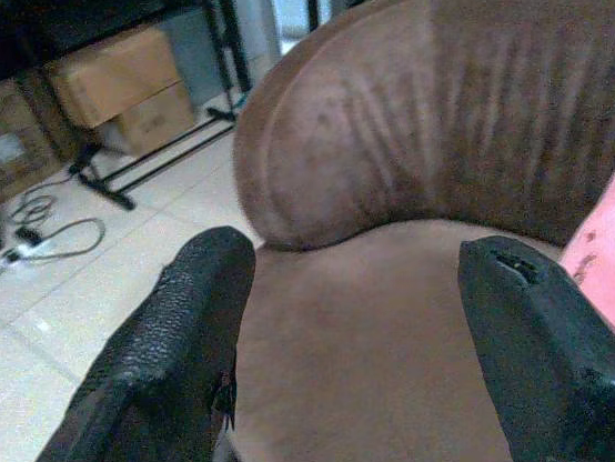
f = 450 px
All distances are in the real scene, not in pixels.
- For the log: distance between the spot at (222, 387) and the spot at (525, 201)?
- 66.6cm.
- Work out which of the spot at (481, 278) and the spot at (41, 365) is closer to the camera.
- The spot at (481, 278).
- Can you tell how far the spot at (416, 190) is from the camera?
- 71.7cm.
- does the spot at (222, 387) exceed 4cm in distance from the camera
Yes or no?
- Yes.
